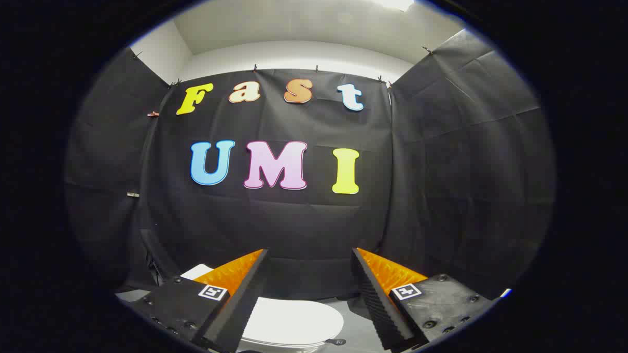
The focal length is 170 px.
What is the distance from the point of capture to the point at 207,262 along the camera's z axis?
2.565 feet

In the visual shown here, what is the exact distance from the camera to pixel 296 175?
36.72 inches

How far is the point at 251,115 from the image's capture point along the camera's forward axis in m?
1.006

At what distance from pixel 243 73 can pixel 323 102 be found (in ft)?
2.585

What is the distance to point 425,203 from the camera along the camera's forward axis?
763mm

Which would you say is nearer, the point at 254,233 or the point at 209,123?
the point at 254,233

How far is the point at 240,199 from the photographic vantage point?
869 millimetres

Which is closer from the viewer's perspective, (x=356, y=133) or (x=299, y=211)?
(x=299, y=211)

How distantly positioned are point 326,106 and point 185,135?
40.12 inches

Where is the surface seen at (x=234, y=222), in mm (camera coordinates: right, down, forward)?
(-443, 288, 845)

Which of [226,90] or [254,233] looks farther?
[226,90]

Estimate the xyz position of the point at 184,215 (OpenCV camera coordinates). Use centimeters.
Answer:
(-80.0, 26.9, 80.6)

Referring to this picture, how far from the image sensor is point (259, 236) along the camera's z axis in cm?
84.6

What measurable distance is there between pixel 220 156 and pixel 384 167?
1.027 meters

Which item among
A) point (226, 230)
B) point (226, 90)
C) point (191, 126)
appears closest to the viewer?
point (226, 230)

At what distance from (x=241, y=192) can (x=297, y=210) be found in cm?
33.4

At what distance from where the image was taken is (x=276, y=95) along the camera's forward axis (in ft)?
3.515

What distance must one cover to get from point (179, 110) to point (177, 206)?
0.874 meters

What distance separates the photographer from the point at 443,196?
650 millimetres

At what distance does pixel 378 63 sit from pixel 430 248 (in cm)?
194.1

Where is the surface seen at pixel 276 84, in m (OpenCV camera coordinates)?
(-0.285, -0.812, 1.100)

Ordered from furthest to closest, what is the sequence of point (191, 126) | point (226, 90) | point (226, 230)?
point (226, 90) > point (191, 126) > point (226, 230)

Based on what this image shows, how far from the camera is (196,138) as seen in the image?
3.001ft
